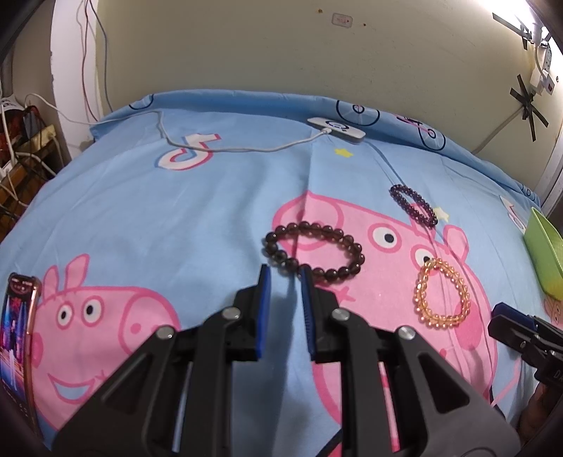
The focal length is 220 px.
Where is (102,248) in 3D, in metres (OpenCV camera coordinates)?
(-0.153, 0.021, 0.135)

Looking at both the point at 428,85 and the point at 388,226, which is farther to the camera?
the point at 428,85

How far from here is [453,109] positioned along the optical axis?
29.7 cm

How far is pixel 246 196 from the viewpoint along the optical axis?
0.641 feet

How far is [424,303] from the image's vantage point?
0.132 m

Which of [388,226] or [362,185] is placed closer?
[388,226]

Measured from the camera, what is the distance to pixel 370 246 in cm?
16.8

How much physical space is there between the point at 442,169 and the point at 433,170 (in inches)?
1.39

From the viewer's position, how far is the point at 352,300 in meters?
0.134

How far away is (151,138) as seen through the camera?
0.901 feet

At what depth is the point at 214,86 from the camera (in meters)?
0.343

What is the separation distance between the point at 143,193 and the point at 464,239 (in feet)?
1.155

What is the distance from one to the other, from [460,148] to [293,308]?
1.480 ft

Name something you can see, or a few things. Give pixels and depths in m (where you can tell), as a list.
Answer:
- dark brown bracelet (313, 251)
- green tray (544, 252)
- amber bracelet (442, 294)
- lit phone (18, 334)
- blue cartoon-pig bedsheet (176, 210): 0.174 m

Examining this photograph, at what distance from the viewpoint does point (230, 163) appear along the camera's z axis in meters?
0.233

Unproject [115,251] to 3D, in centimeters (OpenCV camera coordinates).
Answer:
(-13.6, 2.3, 13.5)

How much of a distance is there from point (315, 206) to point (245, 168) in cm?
8.9

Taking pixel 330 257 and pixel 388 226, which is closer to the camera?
pixel 330 257
